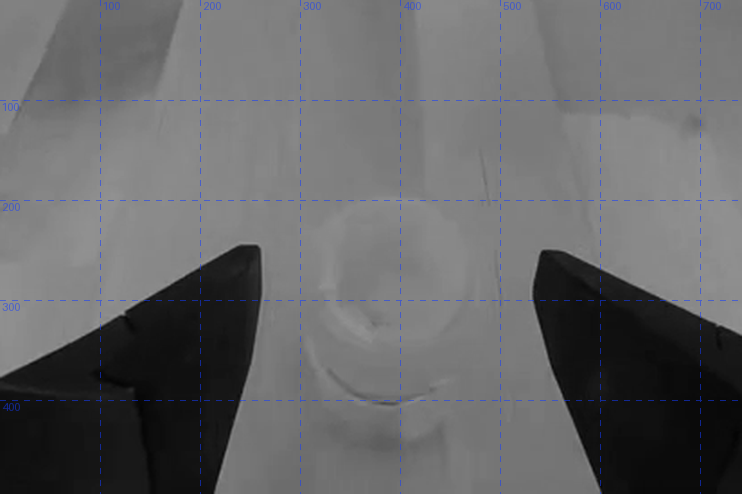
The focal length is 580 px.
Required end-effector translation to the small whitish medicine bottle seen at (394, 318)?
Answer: Move 0.1 in left, 0.0 in down and 0.5 in back.
